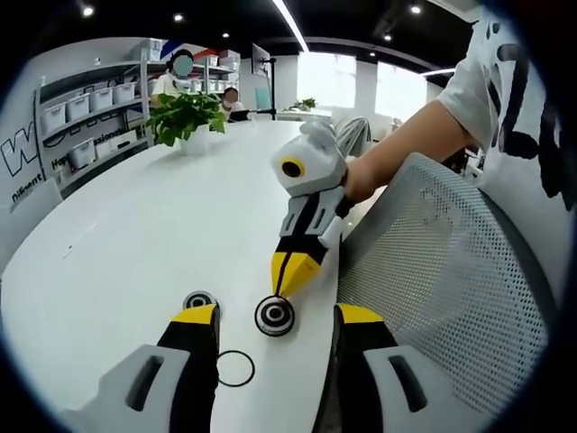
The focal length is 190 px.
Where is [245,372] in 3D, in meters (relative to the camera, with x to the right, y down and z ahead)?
(-0.039, 0.153, 0.144)

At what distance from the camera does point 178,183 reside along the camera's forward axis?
1.631ft

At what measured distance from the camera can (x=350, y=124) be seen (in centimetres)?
94.3

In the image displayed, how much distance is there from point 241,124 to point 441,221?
5.351 feet

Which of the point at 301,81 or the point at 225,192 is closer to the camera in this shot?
the point at 225,192

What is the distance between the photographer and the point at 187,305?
7.20 inches

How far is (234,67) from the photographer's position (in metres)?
3.23

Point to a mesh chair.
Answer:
[433, 271]

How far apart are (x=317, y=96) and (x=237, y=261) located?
5457mm

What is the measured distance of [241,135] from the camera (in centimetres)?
104.3

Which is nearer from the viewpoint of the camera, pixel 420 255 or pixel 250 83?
pixel 420 255

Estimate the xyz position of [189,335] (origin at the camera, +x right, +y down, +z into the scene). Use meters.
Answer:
(-0.044, 0.054, 0.070)

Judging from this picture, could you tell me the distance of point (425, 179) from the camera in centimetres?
18.0

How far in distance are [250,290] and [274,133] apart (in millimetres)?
1071

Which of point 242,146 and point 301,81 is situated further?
point 301,81

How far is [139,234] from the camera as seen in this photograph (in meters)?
0.30

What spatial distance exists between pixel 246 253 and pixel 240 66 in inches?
239.28

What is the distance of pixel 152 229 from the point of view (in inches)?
12.58
